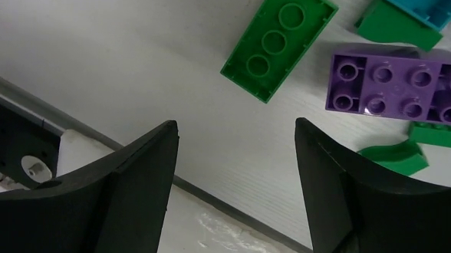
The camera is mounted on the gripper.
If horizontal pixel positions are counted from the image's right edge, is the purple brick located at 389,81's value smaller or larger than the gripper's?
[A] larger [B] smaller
[B]
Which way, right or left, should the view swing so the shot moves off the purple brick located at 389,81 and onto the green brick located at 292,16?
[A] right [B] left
[B]
